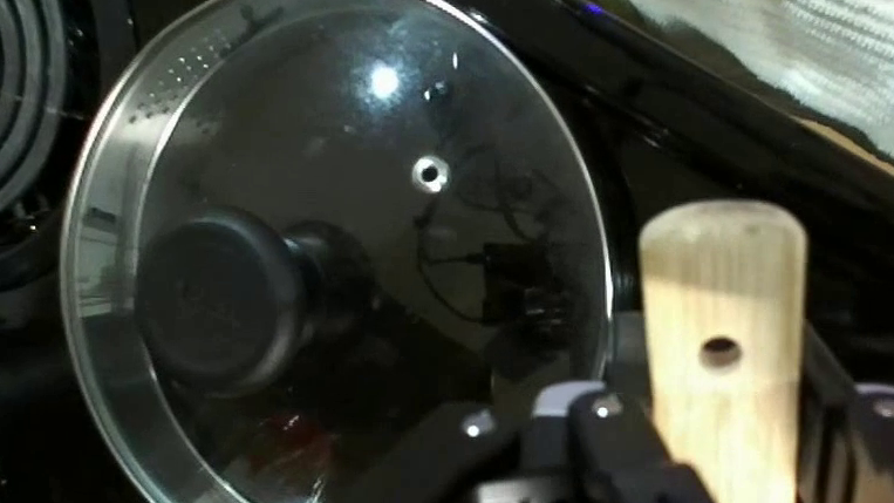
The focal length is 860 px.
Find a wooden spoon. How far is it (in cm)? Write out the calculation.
Pixel: (727, 432)
Edges: (649, 376), (799, 381)
Span in the image = sqrt((799 - 649)^2 + (381 - 376)^2) = 150 px
True span: about 2.6 cm
Depth = focal length * true span / span in the image = 860 * 2.6 / 150 = 14.9 cm
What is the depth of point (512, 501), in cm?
11.7
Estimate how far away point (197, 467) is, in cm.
32.1
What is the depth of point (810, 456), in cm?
16.2
